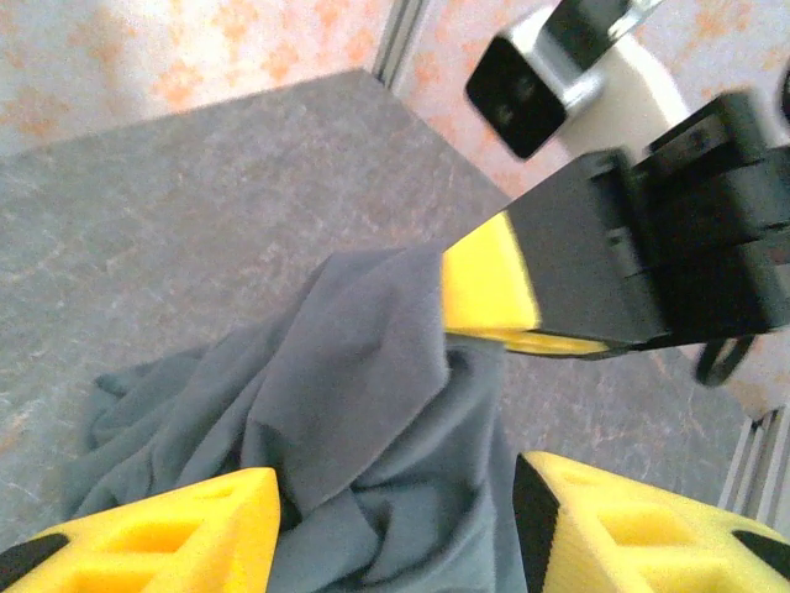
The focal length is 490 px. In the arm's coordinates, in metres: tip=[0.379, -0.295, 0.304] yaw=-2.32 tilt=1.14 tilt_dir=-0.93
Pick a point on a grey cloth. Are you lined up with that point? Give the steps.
Grey cloth: at (349, 394)
Going straight down, the gripper lands at: (289, 564)
Gap right in the picture ≈ 0.004 m
Gap up in the picture ≈ 0.043 m
Picture right, in the arm's axes = (cos(yaw), sin(yaw)) = (cos(-2.32), sin(-2.32)) = (-0.681, -0.732)
Picture up, in the arm's axes = (-sin(yaw), cos(yaw)) = (0.732, -0.681)
Move = gap right × picture right + gap up × picture up = 0.004 × (-0.681, -0.732) + 0.043 × (0.732, -0.681) = (0.029, -0.032) m
Target = tip + move = (0.379, -0.295) + (0.029, -0.032) = (0.408, -0.327) m
Length of the move = √(0.029² + (-0.032)²) = 0.043 m
Lined up (within 0.02 m)? 0.043 ≥ 0.02, so no
